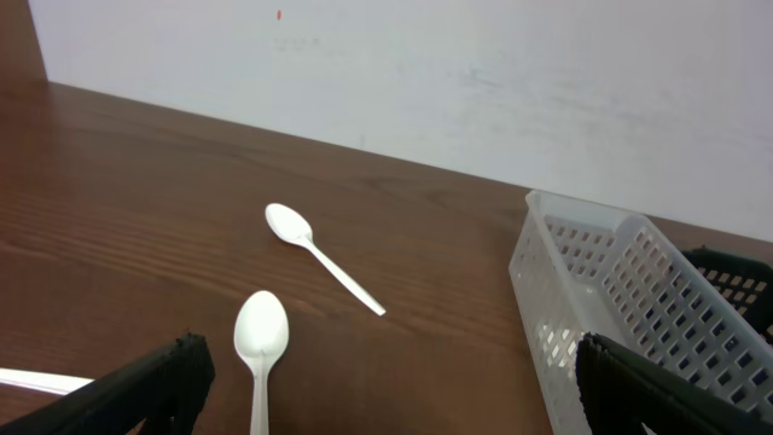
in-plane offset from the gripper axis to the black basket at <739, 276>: right 326 mm and down 135 mm
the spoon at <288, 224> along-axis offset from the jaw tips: 276 mm
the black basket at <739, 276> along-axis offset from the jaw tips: 231 mm
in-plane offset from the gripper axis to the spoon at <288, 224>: left 101 mm and down 104 mm
